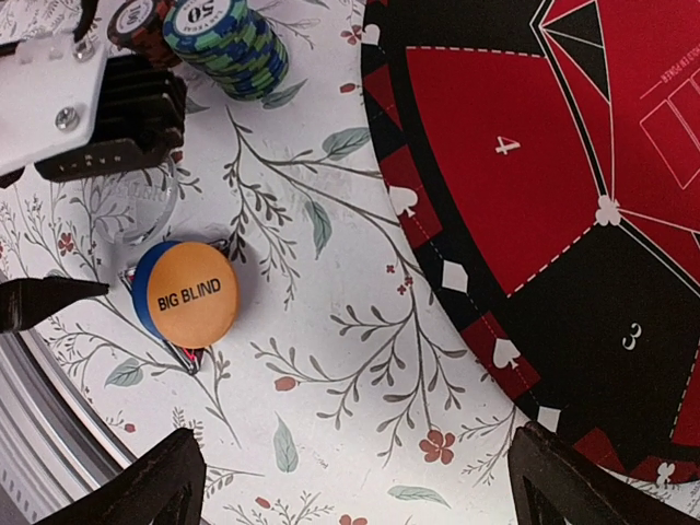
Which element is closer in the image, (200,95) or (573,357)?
(573,357)

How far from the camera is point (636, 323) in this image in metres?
0.147

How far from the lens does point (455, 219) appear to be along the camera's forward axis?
0.162 m

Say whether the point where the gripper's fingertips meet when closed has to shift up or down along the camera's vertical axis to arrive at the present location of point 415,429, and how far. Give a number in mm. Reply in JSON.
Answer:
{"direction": "down", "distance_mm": 25}

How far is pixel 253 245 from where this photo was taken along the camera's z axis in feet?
0.570

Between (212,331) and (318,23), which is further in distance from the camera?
(318,23)

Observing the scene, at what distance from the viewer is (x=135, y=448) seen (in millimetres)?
172

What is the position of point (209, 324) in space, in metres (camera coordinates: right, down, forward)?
(-0.063, 0.028, 0.154)

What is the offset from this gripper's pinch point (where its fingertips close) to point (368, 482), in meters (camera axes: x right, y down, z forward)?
(0.006, 0.055, 0.065)

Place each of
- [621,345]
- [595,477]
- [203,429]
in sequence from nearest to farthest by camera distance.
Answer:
1. [595,477]
2. [621,345]
3. [203,429]

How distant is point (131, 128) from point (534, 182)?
16.4cm

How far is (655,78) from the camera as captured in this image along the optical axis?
6.09 inches

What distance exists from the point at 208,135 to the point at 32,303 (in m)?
0.122

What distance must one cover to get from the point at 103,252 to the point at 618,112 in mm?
301

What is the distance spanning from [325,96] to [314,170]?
0.132ft

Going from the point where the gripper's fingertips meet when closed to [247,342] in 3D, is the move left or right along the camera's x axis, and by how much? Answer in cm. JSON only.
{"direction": "left", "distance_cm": 5.1}

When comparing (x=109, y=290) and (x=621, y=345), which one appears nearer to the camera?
(x=621, y=345)

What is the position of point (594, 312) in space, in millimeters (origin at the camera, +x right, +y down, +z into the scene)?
(115, 25, 151)

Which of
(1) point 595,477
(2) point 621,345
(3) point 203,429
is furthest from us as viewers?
(3) point 203,429

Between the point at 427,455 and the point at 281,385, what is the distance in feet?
0.251

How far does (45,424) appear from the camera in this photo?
181mm

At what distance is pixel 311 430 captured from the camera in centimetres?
16.3

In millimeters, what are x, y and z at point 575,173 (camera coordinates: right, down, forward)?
(110, -43, 157)

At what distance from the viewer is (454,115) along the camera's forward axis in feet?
0.545

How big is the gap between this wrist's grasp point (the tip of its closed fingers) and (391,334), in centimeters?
7.4

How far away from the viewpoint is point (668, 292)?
146 millimetres

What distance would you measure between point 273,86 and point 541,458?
0.195 metres
